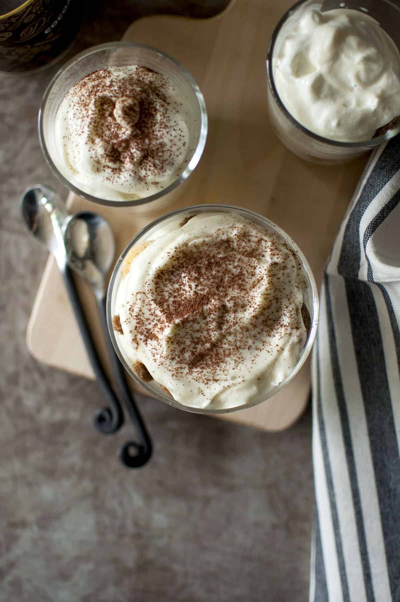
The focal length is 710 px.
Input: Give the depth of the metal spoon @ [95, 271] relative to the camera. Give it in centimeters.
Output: 33.8 cm
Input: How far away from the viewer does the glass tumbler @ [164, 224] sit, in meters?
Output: 0.307 m
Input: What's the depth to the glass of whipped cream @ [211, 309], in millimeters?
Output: 296 mm
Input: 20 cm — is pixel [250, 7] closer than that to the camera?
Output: No
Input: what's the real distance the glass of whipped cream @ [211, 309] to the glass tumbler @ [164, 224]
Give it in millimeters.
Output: 43 mm
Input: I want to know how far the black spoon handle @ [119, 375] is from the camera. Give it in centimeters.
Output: 34.5 cm
